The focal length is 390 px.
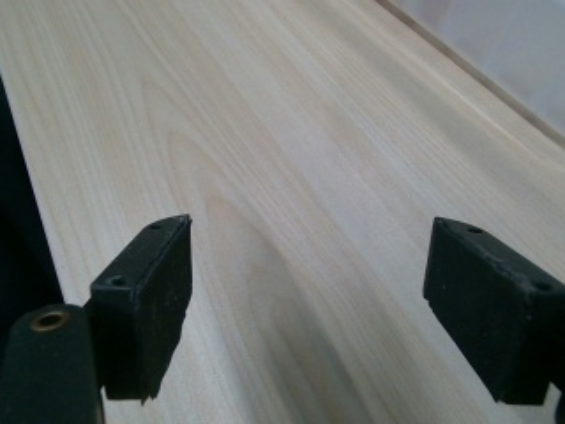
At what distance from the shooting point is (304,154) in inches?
6.44

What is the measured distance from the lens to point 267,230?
0.491 feet

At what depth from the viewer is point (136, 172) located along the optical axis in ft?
0.559

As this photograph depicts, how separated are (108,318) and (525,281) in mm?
73

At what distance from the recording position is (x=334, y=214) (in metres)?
0.149

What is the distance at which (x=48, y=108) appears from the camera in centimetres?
19.7

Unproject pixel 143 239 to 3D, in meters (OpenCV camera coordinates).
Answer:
(-0.030, 0.006, 0.082)

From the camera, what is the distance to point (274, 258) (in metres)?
0.144

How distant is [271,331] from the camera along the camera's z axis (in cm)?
13.2

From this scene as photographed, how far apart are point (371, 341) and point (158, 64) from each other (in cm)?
17.1

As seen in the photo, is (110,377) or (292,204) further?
(292,204)

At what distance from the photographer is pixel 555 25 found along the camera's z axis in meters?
0.121

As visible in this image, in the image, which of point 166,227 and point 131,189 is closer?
point 166,227

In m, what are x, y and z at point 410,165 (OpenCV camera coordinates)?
(0.051, -0.019, 0.155)

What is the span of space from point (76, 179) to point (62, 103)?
0.174 feet

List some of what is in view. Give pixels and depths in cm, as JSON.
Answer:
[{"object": "tray", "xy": [551, 80], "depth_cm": 13.3}]

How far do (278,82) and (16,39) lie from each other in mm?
171
